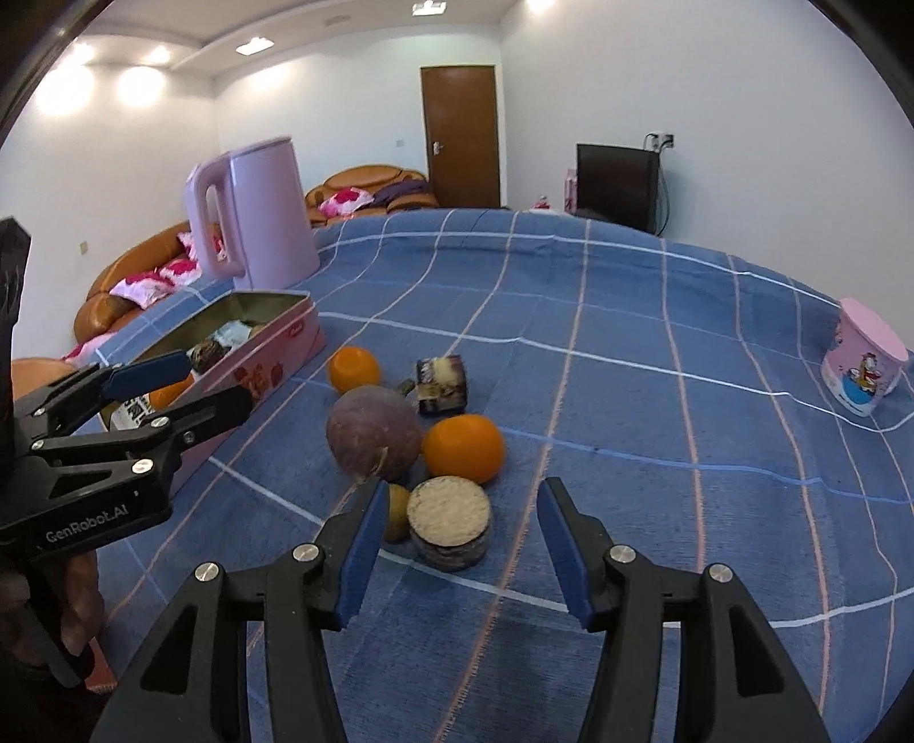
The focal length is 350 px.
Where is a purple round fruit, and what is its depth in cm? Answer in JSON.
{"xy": [372, 427], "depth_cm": 14.9}
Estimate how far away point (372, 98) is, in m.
2.89
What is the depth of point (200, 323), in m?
0.29
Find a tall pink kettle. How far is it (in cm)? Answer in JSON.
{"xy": [268, 236], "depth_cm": 37.8}
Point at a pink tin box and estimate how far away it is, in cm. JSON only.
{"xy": [290, 339], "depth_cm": 24.9}
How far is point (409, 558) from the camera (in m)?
0.14
